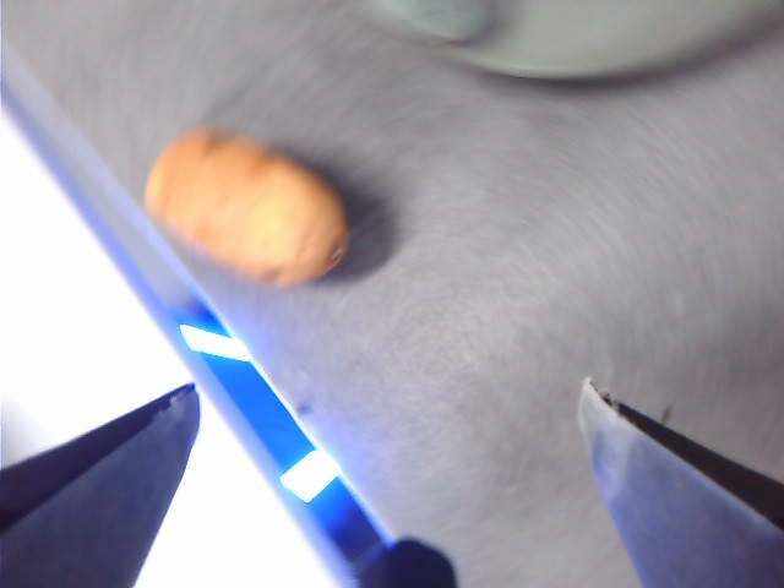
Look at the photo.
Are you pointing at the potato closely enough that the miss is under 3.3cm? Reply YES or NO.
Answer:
NO
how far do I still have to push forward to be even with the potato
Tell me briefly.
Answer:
About 10.9cm along the axis.
